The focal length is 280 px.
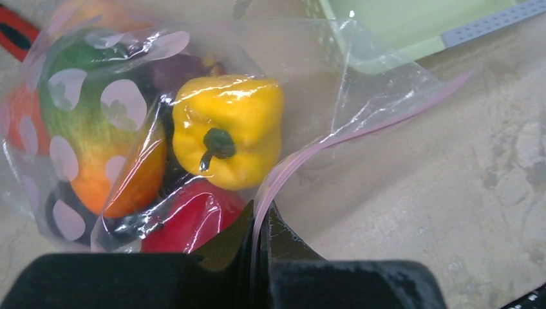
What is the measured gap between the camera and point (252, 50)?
267 millimetres

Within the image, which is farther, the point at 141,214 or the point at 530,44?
the point at 530,44

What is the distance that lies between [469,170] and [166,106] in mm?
270

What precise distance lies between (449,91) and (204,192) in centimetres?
24.5

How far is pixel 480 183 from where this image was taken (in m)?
0.259

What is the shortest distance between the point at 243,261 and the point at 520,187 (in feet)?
0.996

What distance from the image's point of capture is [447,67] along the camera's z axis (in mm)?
264

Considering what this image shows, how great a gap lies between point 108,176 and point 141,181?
0.018 meters

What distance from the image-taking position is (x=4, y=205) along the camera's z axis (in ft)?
0.883

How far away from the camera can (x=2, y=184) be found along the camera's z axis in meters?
0.270

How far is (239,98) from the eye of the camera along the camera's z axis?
6.07 inches

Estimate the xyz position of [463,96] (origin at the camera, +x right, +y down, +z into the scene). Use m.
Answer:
(0.179, -0.058, 0.263)

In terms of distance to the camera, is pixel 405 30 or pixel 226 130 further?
pixel 405 30

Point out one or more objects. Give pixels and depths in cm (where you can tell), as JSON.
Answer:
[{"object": "yellow pepper", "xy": [228, 129], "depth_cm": 15.6}, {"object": "pink zipper", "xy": [335, 140]}, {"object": "red tomato", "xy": [193, 222]}, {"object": "clear zip-top bag", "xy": [309, 71]}]

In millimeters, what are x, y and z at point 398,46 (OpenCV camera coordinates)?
(118, -107, 266)

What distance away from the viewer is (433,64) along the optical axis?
26.4 centimetres

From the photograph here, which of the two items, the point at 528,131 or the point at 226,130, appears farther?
the point at 528,131

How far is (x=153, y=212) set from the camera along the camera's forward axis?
164mm
